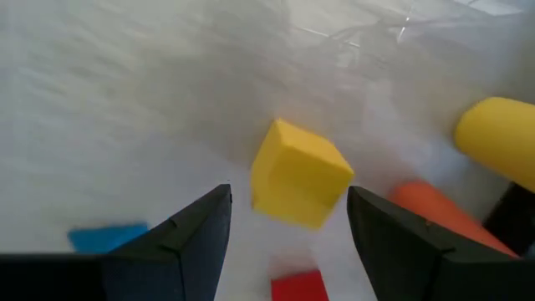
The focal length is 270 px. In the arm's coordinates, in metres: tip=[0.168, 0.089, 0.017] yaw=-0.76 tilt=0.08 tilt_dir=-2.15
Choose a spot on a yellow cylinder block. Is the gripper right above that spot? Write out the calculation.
Yellow cylinder block: at (497, 133)
Going straight down, the gripper lands at: (294, 196)
Offset right in the image ≈ 0.082 m
Offset up in the image ≈ 0.024 m
Image right, in the arm's axes = (cos(yaw), sin(yaw)) = (cos(-0.76), sin(-0.76)) = (0.725, -0.689)
Image up, in the arm's axes = (-sin(yaw), cos(yaw)) = (0.689, 0.725)
Move = offset right × image right + offset up × image up = 0.082 × (0.725, -0.689) + 0.024 × (0.689, 0.725) = (0.076, -0.039) m
Goal = tip + move = (0.168, 0.089) + (0.076, -0.039) = (0.244, 0.050) m
Length of the move = √(0.076² + (-0.039)²) = 0.085 m
Lined up (within 0.02 m)? 0.085 ≥ 0.02, so no
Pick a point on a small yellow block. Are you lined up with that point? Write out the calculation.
Small yellow block: at (298, 174)
Going straight down, the gripper lands at: (294, 196)
Offset right in the image ≈ 0.001 m
Offset up in the image ≈ 0.013 m
Image right, in the arm's axes = (cos(yaw), sin(yaw)) = (cos(-0.76), sin(-0.76)) = (0.725, -0.689)
Image up, in the arm's axes = (-sin(yaw), cos(yaw)) = (0.689, 0.725)
Move = offset right × image right + offset up × image up = 0.001 × (0.725, -0.689) + 0.013 × (0.689, 0.725) = (0.010, 0.009) m
Goal = tip + move = (0.168, 0.089) + (0.010, 0.009) = (0.178, 0.098) m
Length of the move = √(0.010² + 0.009²) = 0.013 m
Lined up (within 0.02 m)? 0.013 < 0.02, so yes
